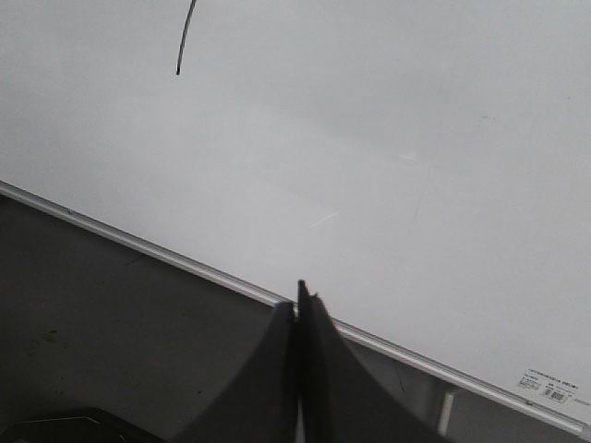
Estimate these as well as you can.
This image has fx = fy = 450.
need distance the small label @ (546, 386) to the point at (443, 254)
=> Roughly 7in
Depth reading at the point at (67, 271)?
=> Roughly 48in
